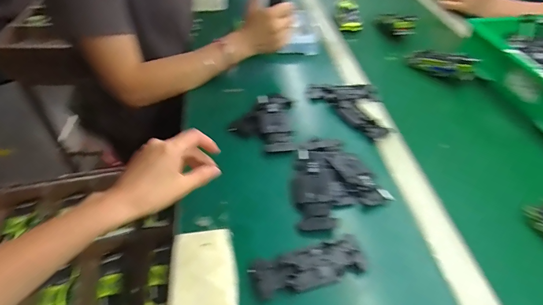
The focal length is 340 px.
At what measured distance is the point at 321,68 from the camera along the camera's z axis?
741 millimetres

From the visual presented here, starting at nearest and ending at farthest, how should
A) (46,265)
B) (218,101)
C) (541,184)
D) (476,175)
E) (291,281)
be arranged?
(46,265) < (291,281) < (541,184) < (476,175) < (218,101)

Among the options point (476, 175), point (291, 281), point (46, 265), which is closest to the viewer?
point (46, 265)

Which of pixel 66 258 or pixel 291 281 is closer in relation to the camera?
pixel 66 258

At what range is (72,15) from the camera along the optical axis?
2.136 feet

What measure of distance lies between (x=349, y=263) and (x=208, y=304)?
15.8cm

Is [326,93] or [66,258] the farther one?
[326,93]

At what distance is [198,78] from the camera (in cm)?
61.6

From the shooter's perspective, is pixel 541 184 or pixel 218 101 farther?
pixel 218 101

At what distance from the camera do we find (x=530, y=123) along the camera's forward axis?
1.914 ft

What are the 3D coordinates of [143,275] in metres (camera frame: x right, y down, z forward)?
(-0.201, 0.194, 0.534)

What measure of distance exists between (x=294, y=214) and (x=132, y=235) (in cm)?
30.7

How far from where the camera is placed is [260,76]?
0.708m

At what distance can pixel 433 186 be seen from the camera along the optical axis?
61.1 centimetres

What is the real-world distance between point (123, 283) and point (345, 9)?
78.2 cm

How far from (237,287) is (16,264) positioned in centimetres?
19.8

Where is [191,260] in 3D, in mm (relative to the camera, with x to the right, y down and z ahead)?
(-89, 121, 380)

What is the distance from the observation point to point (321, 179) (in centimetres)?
45.2

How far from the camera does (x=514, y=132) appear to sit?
0.589m

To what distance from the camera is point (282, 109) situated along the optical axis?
0.568m

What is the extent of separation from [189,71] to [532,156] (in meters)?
0.593

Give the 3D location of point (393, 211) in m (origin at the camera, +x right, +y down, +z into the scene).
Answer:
(0.155, 0.075, 0.430)

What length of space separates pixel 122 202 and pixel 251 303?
0.536ft
